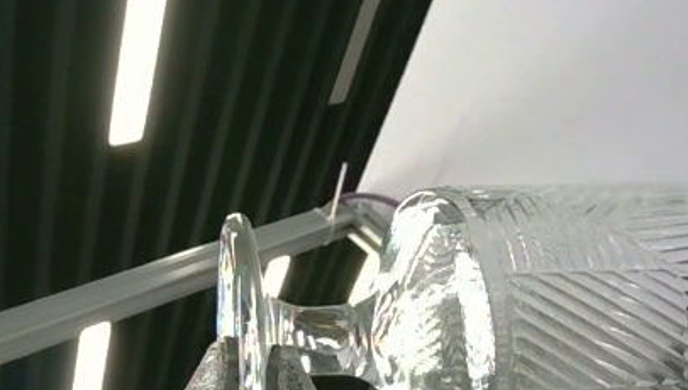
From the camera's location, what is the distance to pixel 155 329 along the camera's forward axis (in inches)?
113.31

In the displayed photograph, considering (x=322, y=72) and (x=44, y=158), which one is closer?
(x=44, y=158)

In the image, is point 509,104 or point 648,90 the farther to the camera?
point 509,104

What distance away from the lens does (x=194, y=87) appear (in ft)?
7.119

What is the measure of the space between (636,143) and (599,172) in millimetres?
43

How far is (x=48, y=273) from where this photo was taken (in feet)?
7.056

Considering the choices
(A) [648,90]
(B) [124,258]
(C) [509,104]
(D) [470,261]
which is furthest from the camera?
(B) [124,258]

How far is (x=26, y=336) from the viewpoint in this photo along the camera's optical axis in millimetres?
565

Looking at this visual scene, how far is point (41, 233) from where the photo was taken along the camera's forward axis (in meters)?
2.056

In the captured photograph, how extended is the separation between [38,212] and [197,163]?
54.2 centimetres

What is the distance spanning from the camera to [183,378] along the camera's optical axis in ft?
10.599

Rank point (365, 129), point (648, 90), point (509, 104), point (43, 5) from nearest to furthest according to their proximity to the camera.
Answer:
point (648, 90) < point (509, 104) < point (43, 5) < point (365, 129)

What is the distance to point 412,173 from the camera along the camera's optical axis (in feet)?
2.744

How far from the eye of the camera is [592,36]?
0.667 metres

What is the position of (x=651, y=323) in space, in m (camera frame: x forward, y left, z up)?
(0.138, -0.056, -0.024)

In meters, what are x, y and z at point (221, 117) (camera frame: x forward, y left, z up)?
(2.314, 0.392, 0.240)

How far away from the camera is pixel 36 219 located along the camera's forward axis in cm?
201.4

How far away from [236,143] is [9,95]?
0.822 meters

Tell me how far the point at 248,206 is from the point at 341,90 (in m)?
0.532

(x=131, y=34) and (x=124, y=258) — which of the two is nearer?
(x=131, y=34)

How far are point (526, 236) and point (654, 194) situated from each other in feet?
0.127

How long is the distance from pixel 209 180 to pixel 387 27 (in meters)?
0.841

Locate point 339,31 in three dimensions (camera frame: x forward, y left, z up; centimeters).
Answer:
(250.6, 2.2, 54.0)
